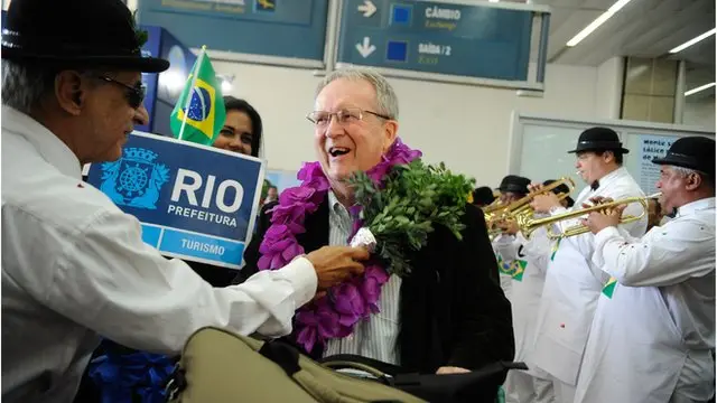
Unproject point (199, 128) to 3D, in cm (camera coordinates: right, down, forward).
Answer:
(-71, -33, 279)

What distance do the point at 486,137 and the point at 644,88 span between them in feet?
9.62

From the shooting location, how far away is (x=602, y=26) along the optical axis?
9625 mm

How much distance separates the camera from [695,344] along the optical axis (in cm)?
330

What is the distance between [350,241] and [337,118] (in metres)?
0.43

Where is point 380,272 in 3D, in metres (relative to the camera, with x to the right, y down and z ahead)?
(0.07, 0.23, 2.01)

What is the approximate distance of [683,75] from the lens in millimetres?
11086

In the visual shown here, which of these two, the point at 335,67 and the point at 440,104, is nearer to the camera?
the point at 335,67

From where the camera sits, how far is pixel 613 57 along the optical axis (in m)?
11.2

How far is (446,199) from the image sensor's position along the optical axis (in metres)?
2.03

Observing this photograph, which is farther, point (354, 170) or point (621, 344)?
point (621, 344)

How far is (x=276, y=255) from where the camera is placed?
82.2 inches

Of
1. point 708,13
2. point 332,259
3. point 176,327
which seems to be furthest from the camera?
point 708,13

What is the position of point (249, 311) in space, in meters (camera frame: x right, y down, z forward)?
(-0.26, 0.27, 1.50)

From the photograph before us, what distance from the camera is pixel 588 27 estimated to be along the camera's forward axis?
9.77 metres

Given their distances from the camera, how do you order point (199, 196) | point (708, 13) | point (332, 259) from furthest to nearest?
point (708, 13), point (199, 196), point (332, 259)

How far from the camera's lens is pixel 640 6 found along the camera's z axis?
8.58 meters

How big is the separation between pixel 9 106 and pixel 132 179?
2.88 feet

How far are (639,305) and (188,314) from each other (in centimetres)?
294

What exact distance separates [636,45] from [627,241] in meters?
7.57

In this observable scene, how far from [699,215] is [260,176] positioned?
7.70ft

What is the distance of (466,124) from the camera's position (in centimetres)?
1118

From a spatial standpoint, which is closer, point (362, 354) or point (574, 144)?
point (362, 354)
